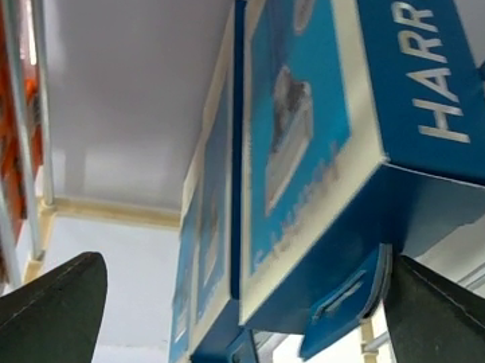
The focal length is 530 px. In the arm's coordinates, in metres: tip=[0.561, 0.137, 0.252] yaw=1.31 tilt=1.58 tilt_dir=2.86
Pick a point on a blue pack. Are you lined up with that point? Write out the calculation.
Blue pack: pixel (374, 155)
Spot straight below the gripper: (303, 266)
Offset right in the picture ≈ 0.048 m
Offset up in the picture ≈ -0.002 m
Picture right, in the arm's axes = (cos(yaw), sin(yaw)) = (cos(1.31), sin(1.31)) = (0.258, 0.966)
Picture up, in the arm's axes = (-sin(yaw), cos(yaw)) = (-0.966, 0.258)
Move = offset right × picture right + offset up × picture up = 0.048 × (0.258, 0.966) + (-0.002) × (-0.966, 0.258) = (0.014, 0.046) m
Goal = tip + move = (0.561, 0.137) + (0.014, 0.046) = (0.575, 0.183) m
Distance to move = √(0.014² + 0.046²) = 0.048 m
Lined up (within 0.02 m)? 0.048 ≥ 0.02, so no
